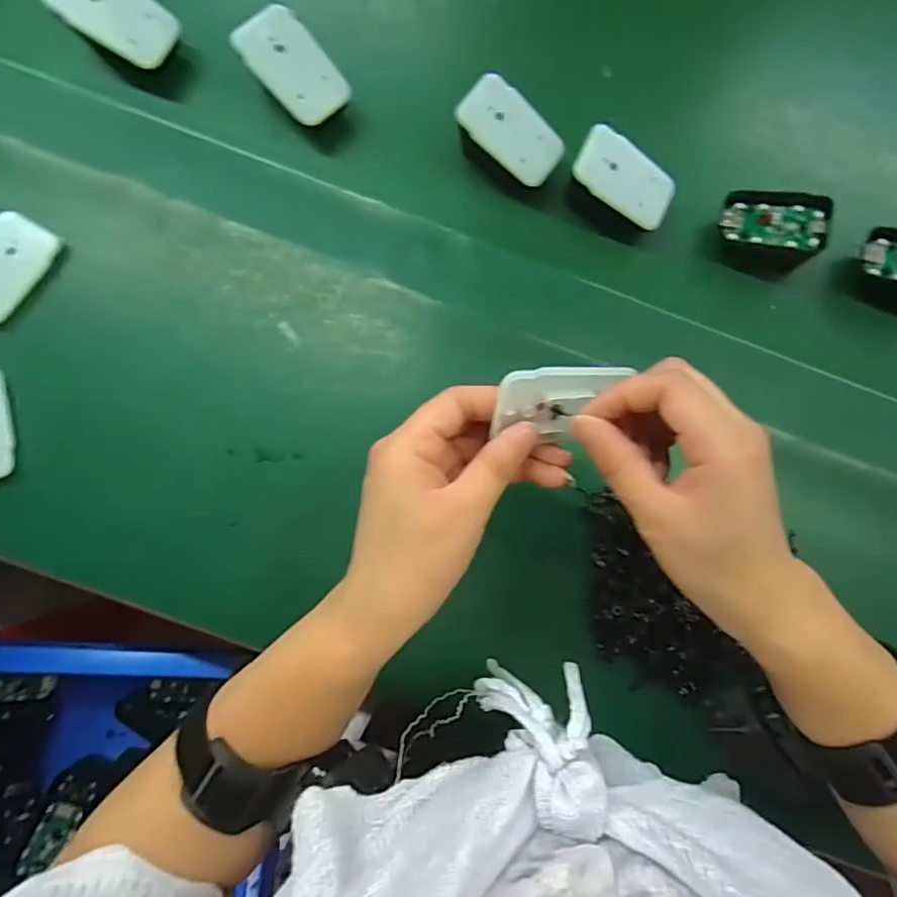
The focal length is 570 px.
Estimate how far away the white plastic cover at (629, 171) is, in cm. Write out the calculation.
Opposite edges: (581, 146), (669, 207)
True size ≈ 7.0 cm
Size in pixels = √((669 - 581)² + (207 - 146)²) = 107 px
Distance = focal length × true size / size in pixels = 570 × 7.0 / 107 = 37.3 cm
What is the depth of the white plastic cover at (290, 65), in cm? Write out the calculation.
Opposite edges: (252, 15), (331, 116)
True size ≈ 8.3 cm
Size in pixels = √((331 - 252)² + (116 - 15)²) = 128 px
Distance = focal length × true size / size in pixels = 570 × 8.3 / 128 = 37.0 cm
